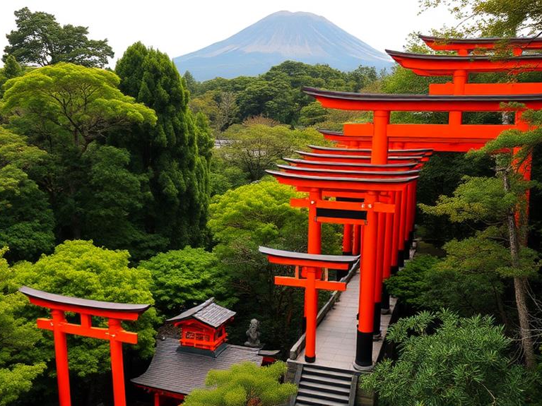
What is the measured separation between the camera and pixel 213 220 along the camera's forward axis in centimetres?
1742

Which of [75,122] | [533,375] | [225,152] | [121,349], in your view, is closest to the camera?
[533,375]

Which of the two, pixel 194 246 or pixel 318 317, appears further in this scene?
pixel 194 246

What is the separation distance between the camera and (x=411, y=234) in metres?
18.6

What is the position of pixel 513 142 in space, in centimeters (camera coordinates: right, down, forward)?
(387, -96, 727)

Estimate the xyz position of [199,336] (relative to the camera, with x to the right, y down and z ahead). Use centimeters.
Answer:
(-222, 416, 1422)

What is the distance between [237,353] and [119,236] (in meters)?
8.04

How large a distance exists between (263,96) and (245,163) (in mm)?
21200

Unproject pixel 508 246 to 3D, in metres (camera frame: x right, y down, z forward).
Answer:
(5.69, 1.05, 10.92)

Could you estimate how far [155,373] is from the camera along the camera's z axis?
1343cm

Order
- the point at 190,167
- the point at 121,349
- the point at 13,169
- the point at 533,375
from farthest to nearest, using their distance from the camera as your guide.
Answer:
the point at 190,167, the point at 13,169, the point at 121,349, the point at 533,375

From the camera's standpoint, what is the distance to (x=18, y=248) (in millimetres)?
15213

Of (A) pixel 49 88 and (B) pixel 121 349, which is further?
(A) pixel 49 88

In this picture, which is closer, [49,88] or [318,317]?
[318,317]

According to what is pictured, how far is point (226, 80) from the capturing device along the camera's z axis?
60.5 meters

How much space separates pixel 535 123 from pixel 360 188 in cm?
378

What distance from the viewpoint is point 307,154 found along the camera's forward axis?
487 inches

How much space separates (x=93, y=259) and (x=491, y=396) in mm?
10519

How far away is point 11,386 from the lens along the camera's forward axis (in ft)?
30.0

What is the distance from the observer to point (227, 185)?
86.5ft

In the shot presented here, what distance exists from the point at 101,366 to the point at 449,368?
921 cm

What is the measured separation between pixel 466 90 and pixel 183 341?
37.1 ft

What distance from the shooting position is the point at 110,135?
66.0 ft
